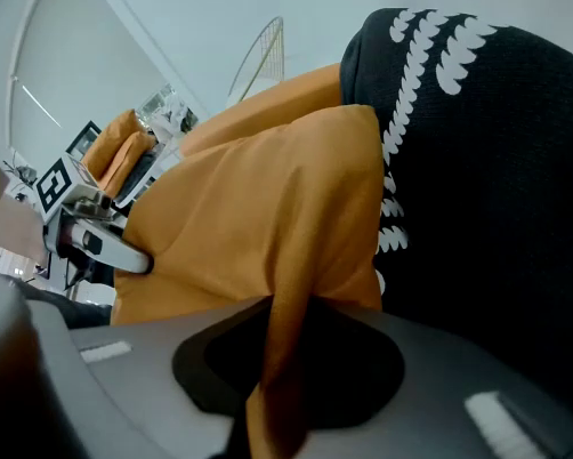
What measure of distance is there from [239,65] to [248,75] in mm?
105

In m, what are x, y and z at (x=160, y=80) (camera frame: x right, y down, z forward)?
(-1.110, -1.239, 0.984)

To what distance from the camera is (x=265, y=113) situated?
1.270 ft

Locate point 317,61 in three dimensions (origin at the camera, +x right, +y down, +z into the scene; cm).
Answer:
(16.4, -93.8, 70.1)

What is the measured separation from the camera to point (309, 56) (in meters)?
0.702

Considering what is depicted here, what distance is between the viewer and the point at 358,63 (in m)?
0.243

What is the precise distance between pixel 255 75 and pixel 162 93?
1.453 metres

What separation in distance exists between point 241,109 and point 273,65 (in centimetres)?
76.8

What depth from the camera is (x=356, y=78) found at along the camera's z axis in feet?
0.881

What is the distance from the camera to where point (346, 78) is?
29.2 centimetres

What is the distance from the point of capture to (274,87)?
37.1cm

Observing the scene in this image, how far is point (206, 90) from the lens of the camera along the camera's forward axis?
97.0 centimetres

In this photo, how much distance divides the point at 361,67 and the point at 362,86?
4.1cm

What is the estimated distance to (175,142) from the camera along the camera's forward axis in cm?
113.2

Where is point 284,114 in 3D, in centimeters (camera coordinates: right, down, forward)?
(-0.7, -29.0, 38.3)

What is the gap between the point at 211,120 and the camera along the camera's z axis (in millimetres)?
435
